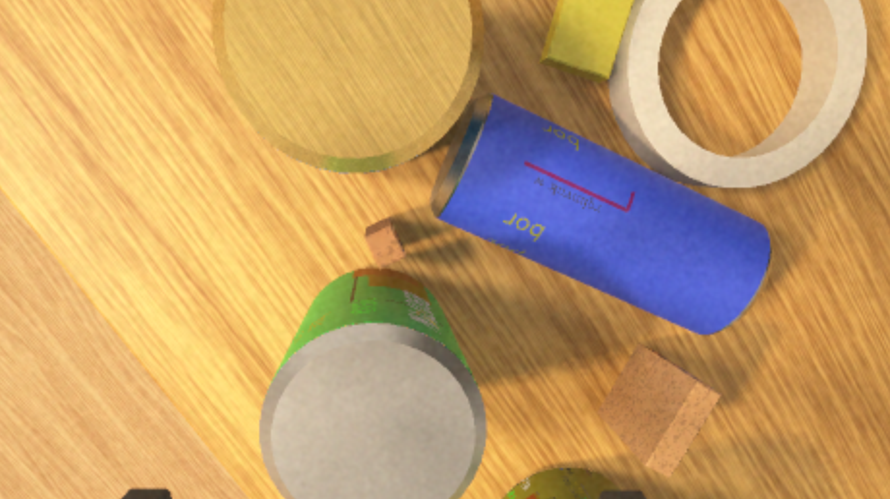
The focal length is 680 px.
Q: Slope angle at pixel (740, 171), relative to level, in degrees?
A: 0
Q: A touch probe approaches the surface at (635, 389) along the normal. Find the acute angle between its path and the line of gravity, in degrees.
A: 90
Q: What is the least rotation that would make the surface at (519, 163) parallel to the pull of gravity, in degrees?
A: 80
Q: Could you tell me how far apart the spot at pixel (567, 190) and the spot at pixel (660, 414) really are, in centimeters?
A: 9.9
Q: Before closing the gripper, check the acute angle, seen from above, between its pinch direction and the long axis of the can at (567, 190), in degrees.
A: 24
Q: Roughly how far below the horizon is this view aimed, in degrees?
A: 82
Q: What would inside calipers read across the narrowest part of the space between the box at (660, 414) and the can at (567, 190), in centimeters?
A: 1.6
